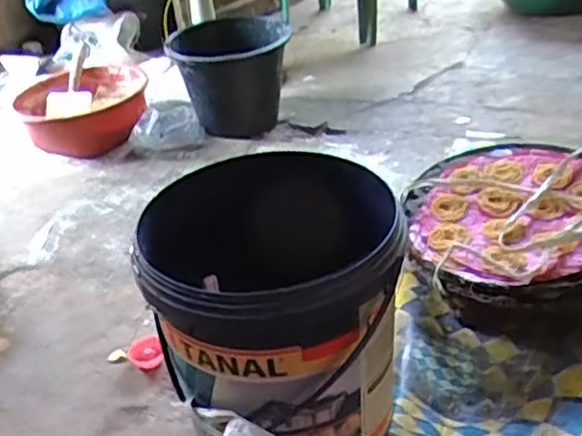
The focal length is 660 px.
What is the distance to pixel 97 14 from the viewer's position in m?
2.132

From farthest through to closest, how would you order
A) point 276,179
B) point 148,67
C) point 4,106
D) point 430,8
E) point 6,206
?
1. point 148,67
2. point 4,106
3. point 430,8
4. point 6,206
5. point 276,179

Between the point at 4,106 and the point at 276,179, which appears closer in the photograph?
the point at 276,179

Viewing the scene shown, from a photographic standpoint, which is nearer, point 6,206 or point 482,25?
point 6,206

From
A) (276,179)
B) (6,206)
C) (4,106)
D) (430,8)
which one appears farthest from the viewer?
(4,106)

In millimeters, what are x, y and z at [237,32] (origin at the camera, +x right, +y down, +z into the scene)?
(-139, -486, 1727)

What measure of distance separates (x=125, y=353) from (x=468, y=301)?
0.571 metres

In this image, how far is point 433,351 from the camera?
1.024 meters

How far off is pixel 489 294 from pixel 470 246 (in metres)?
0.096

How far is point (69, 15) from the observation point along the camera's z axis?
2.152 meters

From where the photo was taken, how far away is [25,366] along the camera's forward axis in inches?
43.66

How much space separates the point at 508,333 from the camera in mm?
1040

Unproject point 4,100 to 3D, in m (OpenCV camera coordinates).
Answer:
(-0.928, -0.380, 2.132)

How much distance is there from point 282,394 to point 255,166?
31.3 cm

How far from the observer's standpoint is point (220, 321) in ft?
2.106

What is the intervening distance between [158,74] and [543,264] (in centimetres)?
165.1

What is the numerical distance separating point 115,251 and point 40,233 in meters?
0.212

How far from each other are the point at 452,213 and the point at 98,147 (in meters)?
0.925

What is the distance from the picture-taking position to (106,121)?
1.644 metres

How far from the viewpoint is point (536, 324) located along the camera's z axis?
1.001m

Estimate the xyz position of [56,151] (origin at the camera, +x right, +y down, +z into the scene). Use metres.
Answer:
(-0.606, -0.172, 1.705)

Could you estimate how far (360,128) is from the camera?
1.672 m

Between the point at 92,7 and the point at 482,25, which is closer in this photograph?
the point at 482,25
